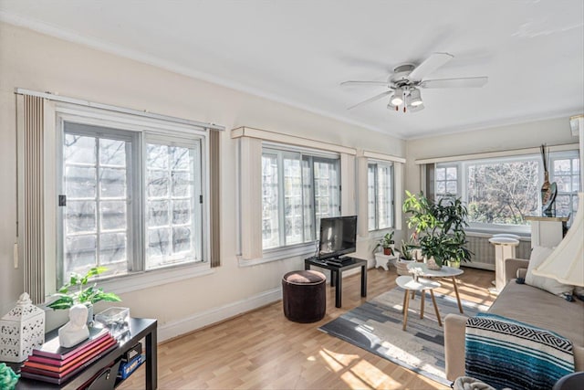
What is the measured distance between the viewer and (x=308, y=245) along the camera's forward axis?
3.95m

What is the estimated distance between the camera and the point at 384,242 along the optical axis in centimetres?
507

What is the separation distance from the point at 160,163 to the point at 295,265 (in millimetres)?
2100

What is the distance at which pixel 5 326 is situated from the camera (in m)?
1.52

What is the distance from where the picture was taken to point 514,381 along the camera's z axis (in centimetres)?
126

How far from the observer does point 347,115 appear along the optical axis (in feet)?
14.4

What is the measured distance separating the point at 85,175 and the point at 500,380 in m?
2.91

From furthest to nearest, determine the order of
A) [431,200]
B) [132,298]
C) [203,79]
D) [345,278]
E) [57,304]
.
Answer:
[431,200] > [345,278] > [203,79] > [132,298] > [57,304]

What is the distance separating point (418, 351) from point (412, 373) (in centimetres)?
32

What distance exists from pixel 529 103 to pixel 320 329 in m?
3.96

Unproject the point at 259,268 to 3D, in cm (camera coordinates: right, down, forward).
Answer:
(-38, 87, 335)

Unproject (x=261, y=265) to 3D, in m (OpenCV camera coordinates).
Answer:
(-0.36, 0.83, 3.38)

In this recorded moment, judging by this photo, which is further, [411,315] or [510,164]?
[510,164]

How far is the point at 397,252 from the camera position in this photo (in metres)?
5.10

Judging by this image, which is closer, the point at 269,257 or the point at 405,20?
the point at 405,20

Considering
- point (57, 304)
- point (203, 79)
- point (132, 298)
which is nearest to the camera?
point (57, 304)

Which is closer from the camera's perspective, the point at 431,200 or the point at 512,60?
the point at 512,60

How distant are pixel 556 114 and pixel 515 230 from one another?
1.88m

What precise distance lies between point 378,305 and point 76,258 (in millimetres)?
3063

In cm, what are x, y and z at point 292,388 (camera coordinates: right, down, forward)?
(0, 133, 195)

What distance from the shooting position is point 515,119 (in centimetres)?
453

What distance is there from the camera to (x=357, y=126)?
4.79 m

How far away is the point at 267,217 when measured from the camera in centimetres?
353
